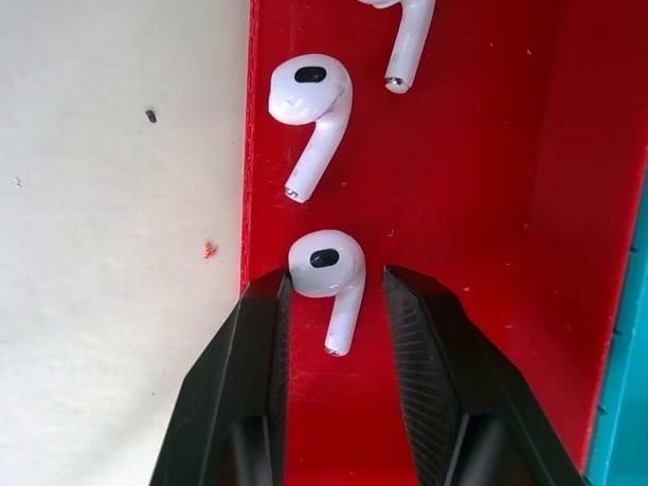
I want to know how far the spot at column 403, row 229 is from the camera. 11 cm
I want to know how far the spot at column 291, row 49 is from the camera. 10 cm
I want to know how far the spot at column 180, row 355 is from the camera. 12 cm
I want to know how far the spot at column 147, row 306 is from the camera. 12 cm
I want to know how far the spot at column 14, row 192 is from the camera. 11 cm
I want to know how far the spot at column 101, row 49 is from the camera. 10 cm
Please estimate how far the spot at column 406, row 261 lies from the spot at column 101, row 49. 9 cm
